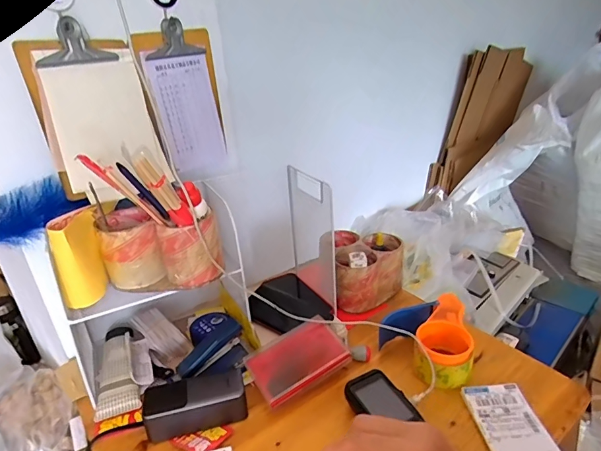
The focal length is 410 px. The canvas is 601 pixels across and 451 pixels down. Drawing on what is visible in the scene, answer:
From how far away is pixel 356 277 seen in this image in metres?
0.708

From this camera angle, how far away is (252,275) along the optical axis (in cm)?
86.9

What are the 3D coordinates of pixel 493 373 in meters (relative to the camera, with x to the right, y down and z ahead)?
(0.281, 0.215, 0.593)

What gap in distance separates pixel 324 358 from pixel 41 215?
435mm

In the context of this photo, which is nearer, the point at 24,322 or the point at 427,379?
the point at 427,379

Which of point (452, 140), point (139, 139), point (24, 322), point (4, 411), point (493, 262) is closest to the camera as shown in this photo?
point (139, 139)

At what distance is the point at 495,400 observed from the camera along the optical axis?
1.771 ft

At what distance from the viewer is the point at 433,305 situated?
658mm

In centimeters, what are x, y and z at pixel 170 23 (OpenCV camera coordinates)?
(-20.0, -31.0, 64.7)

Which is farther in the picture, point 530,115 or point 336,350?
point 530,115

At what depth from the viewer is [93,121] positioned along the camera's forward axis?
0.569 metres

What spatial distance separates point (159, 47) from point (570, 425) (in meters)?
0.775

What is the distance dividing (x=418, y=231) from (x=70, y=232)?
3.518 ft

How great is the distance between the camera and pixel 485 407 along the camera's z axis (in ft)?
1.748

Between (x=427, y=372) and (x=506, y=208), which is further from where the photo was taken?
(x=506, y=208)

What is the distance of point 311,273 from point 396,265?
167 millimetres

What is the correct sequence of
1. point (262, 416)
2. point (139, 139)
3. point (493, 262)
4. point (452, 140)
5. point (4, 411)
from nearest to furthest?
1. point (262, 416)
2. point (139, 139)
3. point (4, 411)
4. point (493, 262)
5. point (452, 140)

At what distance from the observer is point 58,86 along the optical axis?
0.545m

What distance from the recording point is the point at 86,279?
1.706ft

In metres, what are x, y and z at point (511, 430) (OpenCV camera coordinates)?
(0.259, 0.252, 0.500)

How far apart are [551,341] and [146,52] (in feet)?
4.119

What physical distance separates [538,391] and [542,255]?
3.668 ft

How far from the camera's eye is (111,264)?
0.560 m
